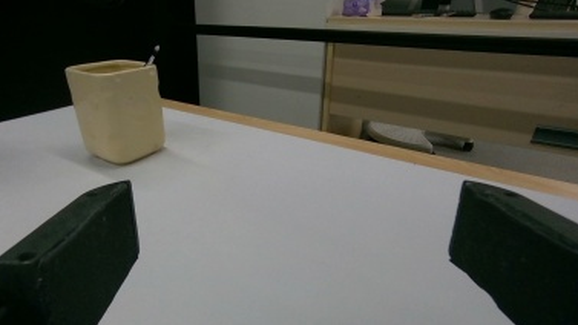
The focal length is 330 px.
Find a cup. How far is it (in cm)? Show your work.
Location: (114, 85)
Edges: (77, 117), (159, 106)
Size in the image = √((159 - 77)² + (117 - 106)²) = 83 px
Actual size ≈ 9.6 cm
Distance = focal length · actual size / size in the image = 330 · 9.6 / 83 = 38.2 cm
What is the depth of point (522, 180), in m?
0.407
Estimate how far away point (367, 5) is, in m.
1.344
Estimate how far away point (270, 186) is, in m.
0.359
